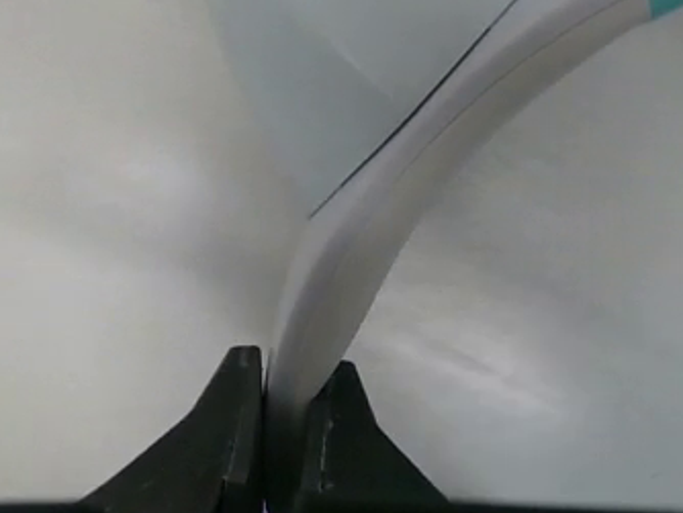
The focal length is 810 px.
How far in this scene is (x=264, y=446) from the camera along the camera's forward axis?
0.11m

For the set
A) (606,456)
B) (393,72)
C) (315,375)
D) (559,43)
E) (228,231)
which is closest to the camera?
(559,43)

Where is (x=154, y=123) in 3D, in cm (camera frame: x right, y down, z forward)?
(-3.6, -2.6, 15.5)

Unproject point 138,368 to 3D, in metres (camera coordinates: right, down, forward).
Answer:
(-0.045, 0.025, 0.177)

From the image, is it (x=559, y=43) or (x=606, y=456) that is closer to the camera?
(x=559, y=43)

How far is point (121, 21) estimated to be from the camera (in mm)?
147

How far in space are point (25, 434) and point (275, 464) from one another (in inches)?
3.82

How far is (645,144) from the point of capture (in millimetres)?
158

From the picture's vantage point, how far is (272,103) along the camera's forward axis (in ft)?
0.49

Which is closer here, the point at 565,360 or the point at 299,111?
the point at 299,111

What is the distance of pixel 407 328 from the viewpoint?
0.17m

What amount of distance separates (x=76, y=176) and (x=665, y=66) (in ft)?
0.38

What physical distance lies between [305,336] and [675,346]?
0.332 feet

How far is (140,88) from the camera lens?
0.15 metres

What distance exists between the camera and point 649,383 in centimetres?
18.1

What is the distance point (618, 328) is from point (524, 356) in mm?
21

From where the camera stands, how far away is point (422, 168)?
104 millimetres
